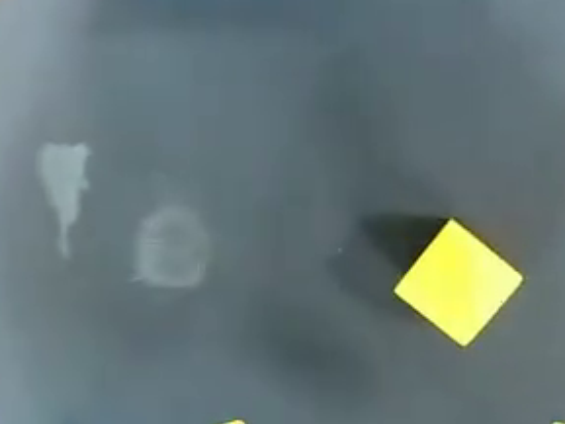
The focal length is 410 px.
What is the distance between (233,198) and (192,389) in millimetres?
99

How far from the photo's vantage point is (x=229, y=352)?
186mm

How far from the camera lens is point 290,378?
17.4 centimetres

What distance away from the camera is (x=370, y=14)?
0.163 meters

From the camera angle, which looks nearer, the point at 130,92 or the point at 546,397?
the point at 546,397

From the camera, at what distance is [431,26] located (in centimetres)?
15.3

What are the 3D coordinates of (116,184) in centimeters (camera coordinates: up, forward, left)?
(1.8, 21.7, 9.4)

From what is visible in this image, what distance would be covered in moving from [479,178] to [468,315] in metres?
0.056

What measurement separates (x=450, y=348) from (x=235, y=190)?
0.114m

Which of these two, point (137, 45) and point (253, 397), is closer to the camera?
point (253, 397)

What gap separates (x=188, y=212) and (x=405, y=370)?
0.122 meters

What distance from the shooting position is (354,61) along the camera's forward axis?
16.5cm

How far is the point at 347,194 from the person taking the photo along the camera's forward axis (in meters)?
0.164

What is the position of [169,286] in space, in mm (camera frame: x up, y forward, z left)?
(-35, 201, 58)

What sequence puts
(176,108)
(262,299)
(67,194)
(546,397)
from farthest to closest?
(67,194) > (176,108) > (262,299) > (546,397)

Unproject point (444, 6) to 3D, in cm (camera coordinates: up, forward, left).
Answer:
(9.0, 15.0, -6.1)

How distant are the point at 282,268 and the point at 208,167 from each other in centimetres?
6.0

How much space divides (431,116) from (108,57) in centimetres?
19.0

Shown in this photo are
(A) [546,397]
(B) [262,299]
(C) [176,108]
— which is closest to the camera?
(A) [546,397]

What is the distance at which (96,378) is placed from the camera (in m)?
0.230

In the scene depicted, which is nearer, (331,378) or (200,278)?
(331,378)

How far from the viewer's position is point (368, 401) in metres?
0.159

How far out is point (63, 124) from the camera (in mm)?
240
